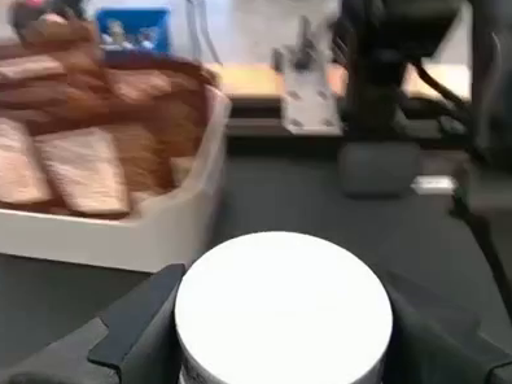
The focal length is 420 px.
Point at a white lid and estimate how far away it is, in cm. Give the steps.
Position in the image: (283, 310)
Edge pixels: (178, 331), (390, 331)
Apparent span = 390 - 178 = 212 px
Real span ≈ 4.2 cm
Distance from the camera = focal length × real span / apparent span = 420 × 4.2 / 212 = 8.3 cm
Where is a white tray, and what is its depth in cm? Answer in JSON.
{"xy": [148, 240], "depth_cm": 27.7}
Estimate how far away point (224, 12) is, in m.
2.950
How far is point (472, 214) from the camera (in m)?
0.206
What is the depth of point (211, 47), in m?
2.569
